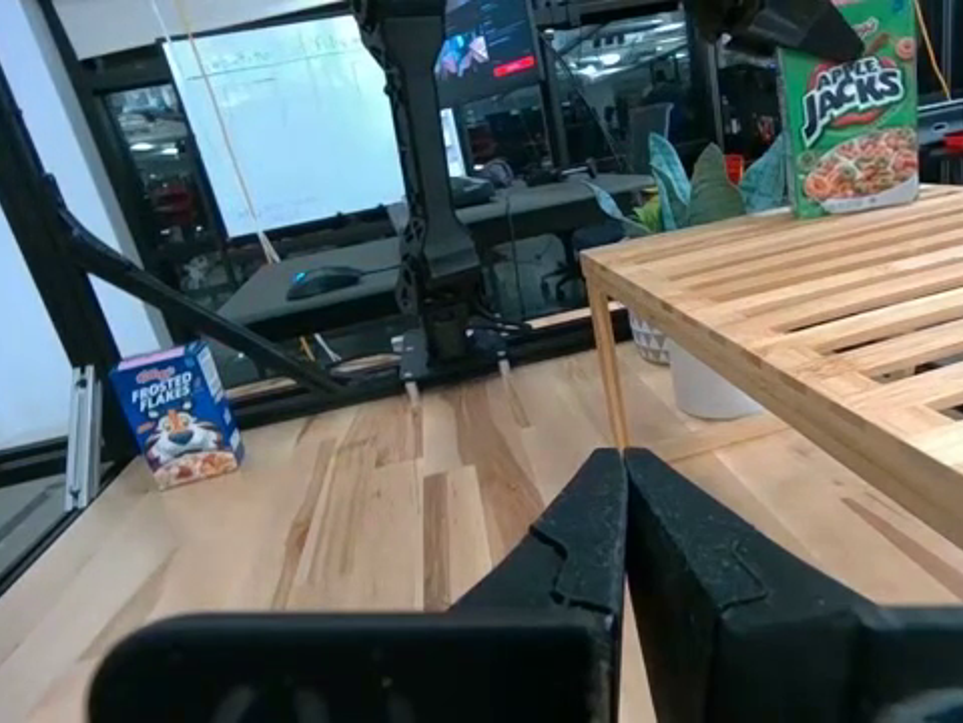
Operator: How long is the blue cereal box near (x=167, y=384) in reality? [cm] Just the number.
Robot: 12.4
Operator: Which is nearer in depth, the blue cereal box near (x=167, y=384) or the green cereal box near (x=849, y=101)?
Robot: green cereal box
